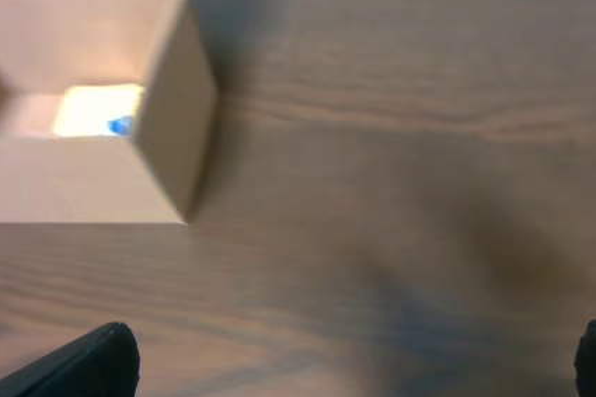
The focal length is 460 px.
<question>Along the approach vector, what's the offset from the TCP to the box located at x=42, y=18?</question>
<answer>around 0.285 m</answer>
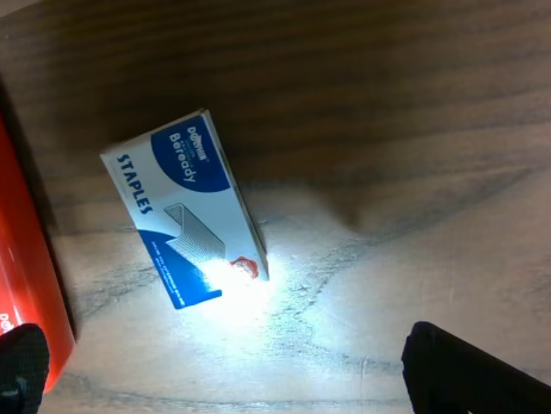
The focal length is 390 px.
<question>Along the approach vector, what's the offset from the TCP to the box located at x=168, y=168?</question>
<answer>around 0.026 m</answer>
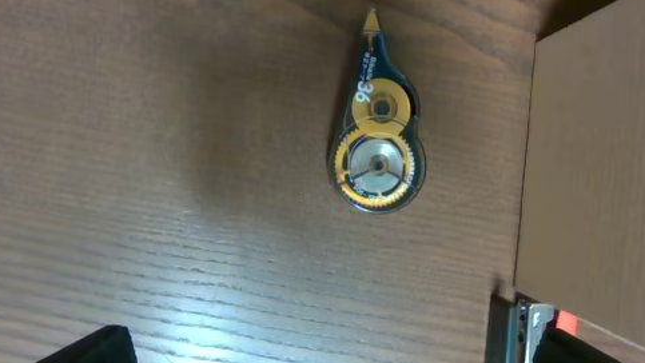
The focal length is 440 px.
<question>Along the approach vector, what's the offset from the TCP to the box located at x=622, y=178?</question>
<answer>around 0.084 m</answer>
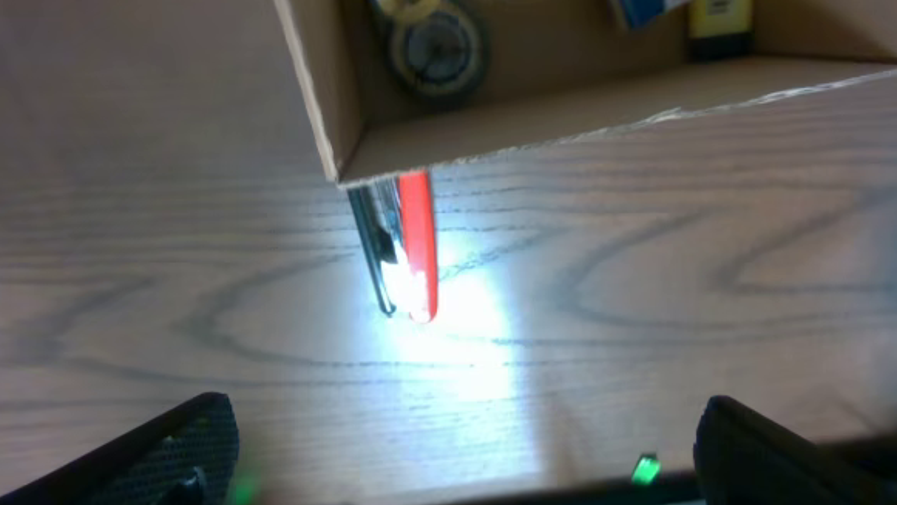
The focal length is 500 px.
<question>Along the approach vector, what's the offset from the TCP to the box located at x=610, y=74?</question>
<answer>around 0.184 m</answer>
